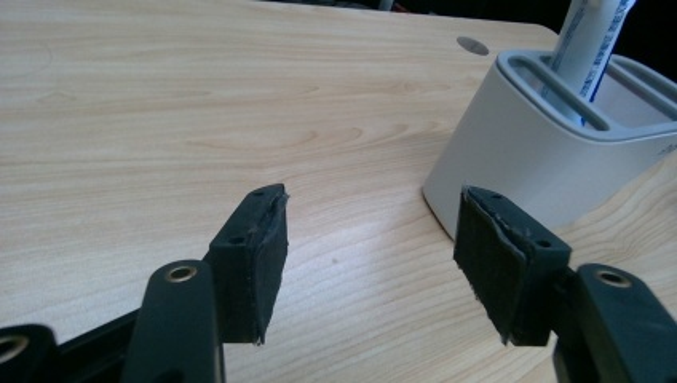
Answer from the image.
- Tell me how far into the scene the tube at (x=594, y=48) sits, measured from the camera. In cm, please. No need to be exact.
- 18 cm from the camera.
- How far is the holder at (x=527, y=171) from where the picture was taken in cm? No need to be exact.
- 19 cm.
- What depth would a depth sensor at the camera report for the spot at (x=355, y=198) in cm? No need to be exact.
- Roughly 25 cm from the viewpoint.
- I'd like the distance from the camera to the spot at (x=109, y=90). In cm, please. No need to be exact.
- Estimated at 26 cm.
